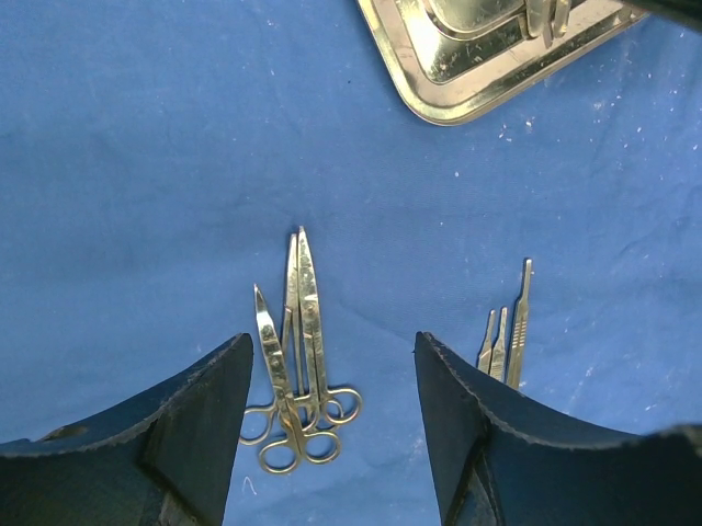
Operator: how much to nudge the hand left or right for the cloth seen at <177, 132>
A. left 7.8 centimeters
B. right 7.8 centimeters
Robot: A
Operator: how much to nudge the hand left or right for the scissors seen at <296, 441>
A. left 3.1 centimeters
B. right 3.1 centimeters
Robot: A
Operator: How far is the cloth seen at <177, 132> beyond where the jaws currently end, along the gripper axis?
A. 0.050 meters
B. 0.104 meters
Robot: B
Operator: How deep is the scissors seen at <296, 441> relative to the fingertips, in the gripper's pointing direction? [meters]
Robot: 0.019 meters.
